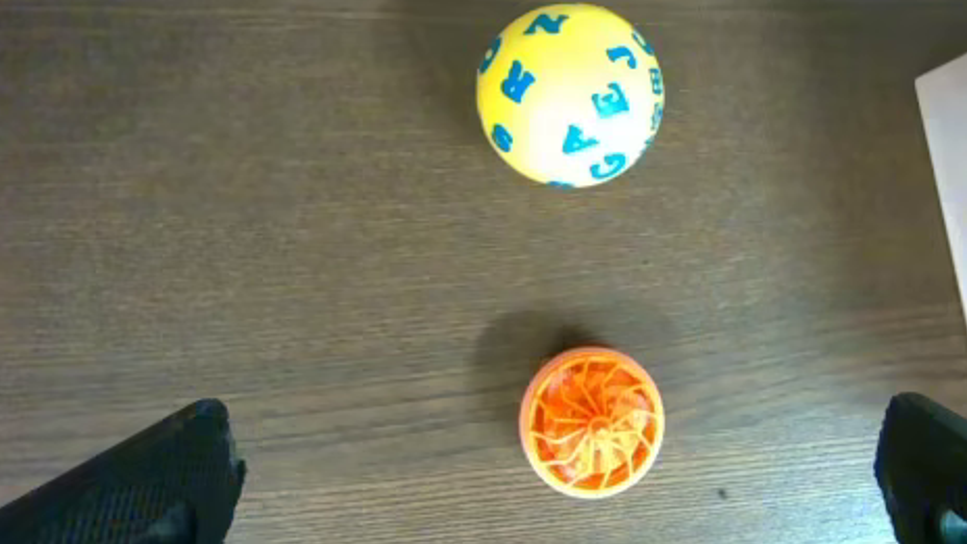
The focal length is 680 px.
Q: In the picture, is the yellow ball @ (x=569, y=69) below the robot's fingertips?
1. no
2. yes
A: 1
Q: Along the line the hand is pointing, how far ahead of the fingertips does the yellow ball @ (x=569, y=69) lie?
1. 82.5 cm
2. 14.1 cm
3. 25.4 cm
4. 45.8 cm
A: 2
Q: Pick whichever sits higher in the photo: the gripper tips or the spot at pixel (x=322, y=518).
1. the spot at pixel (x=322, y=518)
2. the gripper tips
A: 2
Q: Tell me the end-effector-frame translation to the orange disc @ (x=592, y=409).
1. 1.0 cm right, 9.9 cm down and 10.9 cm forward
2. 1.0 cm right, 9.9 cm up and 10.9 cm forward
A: 1
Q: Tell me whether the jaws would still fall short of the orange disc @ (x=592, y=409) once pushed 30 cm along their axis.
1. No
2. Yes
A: 1
